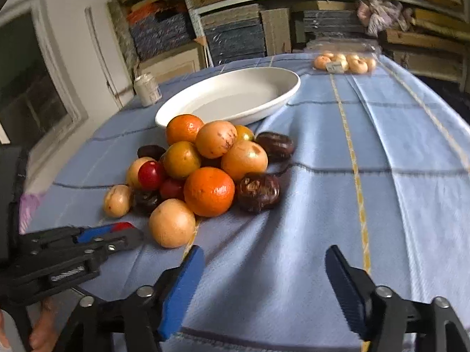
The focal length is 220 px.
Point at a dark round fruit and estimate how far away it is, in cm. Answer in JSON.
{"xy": [258, 192], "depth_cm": 18.4}
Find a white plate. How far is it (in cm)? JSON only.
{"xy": [246, 95], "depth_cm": 37.4}
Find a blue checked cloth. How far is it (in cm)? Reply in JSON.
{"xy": [266, 346], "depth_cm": 11.2}
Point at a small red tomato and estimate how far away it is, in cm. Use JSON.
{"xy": [153, 175], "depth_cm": 19.6}
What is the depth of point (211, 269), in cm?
15.8
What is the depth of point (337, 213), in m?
0.175
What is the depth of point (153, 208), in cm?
20.8
